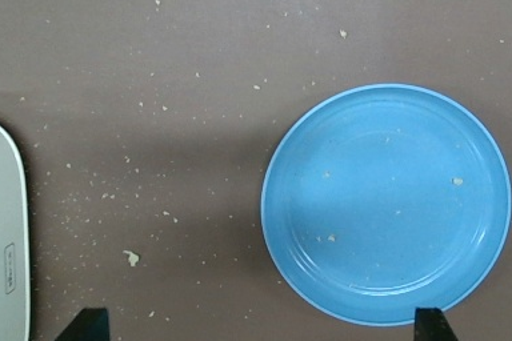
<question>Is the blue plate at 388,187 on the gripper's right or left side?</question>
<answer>right</answer>
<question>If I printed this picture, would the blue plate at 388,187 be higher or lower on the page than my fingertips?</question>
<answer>higher</answer>
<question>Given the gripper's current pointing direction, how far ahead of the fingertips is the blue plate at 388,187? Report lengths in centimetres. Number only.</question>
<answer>26.1</answer>
